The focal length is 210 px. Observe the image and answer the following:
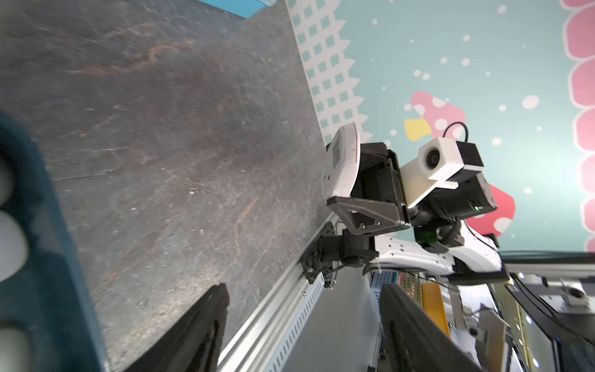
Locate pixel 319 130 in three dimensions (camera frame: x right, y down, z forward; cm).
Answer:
(6.7, -16.2, 72.7)

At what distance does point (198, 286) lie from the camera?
0.936ft

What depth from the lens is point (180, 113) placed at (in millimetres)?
310

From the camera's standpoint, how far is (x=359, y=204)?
227 millimetres

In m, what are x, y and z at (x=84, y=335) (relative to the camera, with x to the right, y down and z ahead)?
(-0.161, 0.108, 0.155)

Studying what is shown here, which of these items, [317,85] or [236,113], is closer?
[236,113]

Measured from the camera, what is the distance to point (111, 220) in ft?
0.731

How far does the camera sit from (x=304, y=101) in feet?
2.196

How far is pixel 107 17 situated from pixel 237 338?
442mm

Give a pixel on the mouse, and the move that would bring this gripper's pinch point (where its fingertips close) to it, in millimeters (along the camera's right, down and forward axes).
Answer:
(341, 161), offset (41, -69, 113)

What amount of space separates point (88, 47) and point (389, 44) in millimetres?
701

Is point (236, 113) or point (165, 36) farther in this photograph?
point (236, 113)

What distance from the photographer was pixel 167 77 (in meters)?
0.303

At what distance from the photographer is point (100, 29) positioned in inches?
9.68

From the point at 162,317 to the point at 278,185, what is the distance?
0.293 meters

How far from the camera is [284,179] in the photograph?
500mm

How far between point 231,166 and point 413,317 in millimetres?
346
